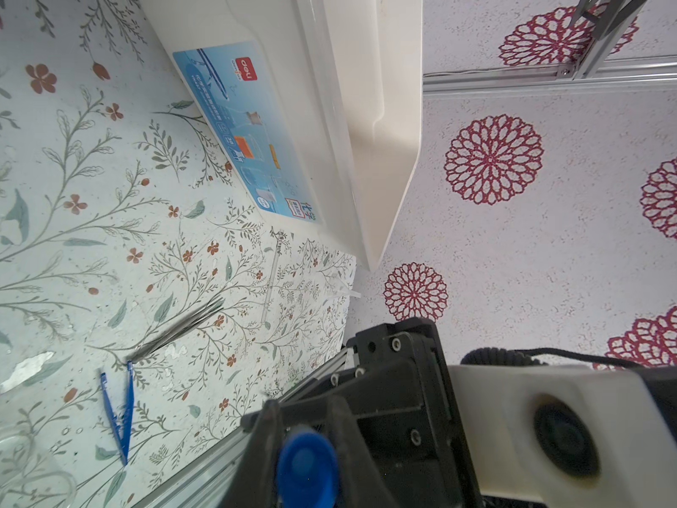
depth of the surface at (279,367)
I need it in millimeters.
534 millimeters
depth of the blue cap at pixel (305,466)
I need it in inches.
2.5 inches
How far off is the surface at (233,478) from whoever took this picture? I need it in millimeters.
61 millimeters
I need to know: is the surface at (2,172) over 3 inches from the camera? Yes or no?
yes
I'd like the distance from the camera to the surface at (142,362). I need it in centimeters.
27.5 centimeters
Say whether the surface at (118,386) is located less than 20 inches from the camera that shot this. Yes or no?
yes
